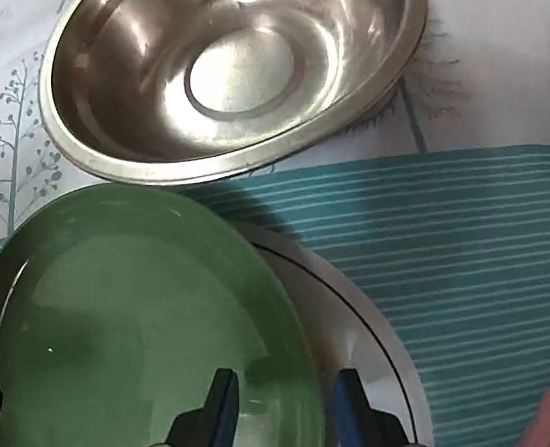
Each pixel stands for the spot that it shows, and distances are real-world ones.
The distance from the point at x=135, y=201 to the point at x=229, y=309 is 5.6 centimeters.
The estimated distance from the point at x=183, y=338 to the point at x=223, y=131 is 8.7 centimeters.
Of the point at x=183, y=338 and the point at x=27, y=39, the one sitting further away is the point at x=27, y=39.
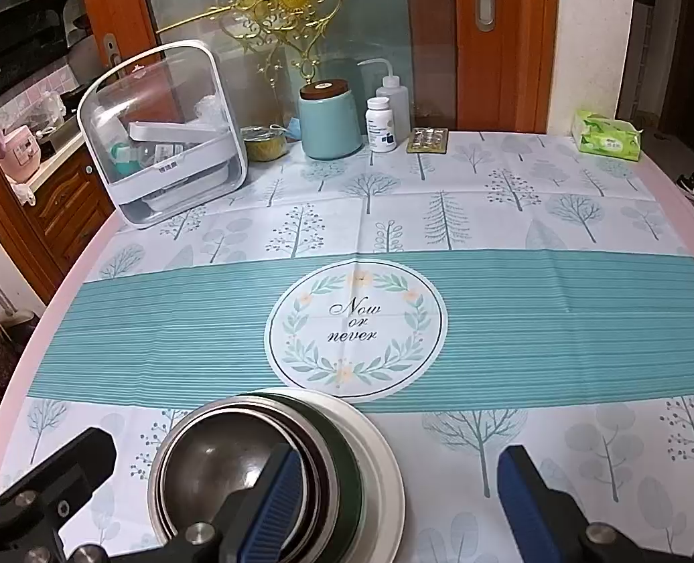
The distance from the point at x=665, y=157 to the point at x=459, y=156 is 245.0 centimeters.
The estimated distance from the point at x=194, y=233 to the point at x=354, y=557 is 54.4 centimeters.
Of the point at x=354, y=557 and the point at x=675, y=56, the one sitting further away is the point at x=675, y=56.
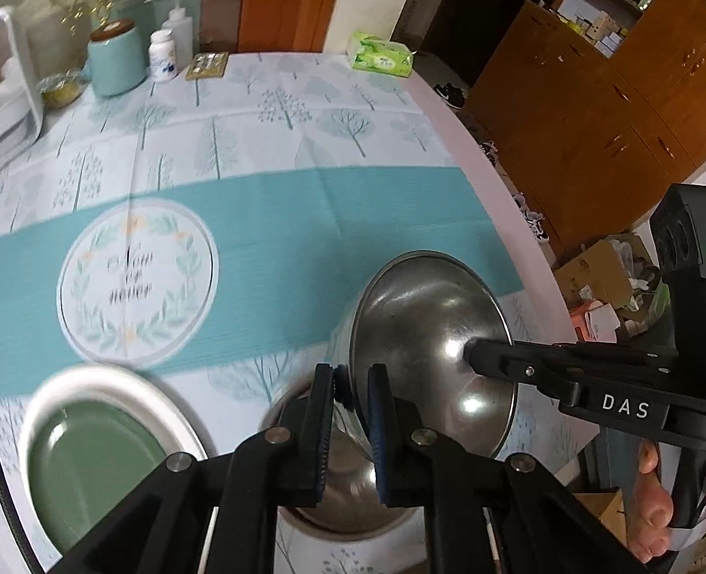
The distance from the point at x=578, y=145 to the point at x=237, y=397 is 184.2 centimeters.
The estimated distance from the point at x=461, y=465 to the point at x=564, y=72 is 199.1 centimeters.
Of the point at x=618, y=209 and the point at x=222, y=82, the one sitting further away is the point at x=618, y=209.
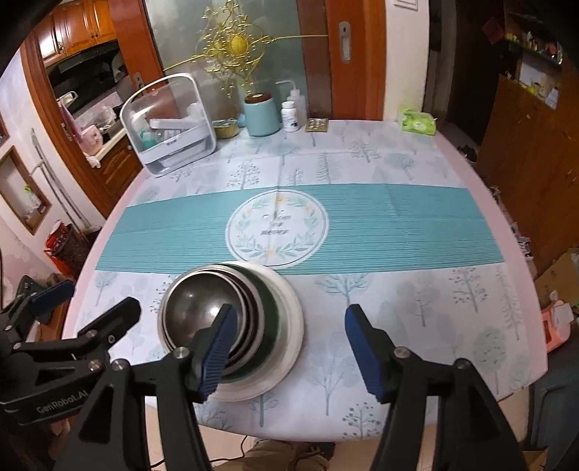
The distance from the point at x=310, y=94 to the point at x=456, y=201 is 60.8 centimeters.
The estimated distance from the point at x=151, y=235 to the point at x=246, y=345 is 39.0 centimeters.
Of the point at x=246, y=345 and the point at x=151, y=235, the one sitting further away is the point at x=151, y=235.
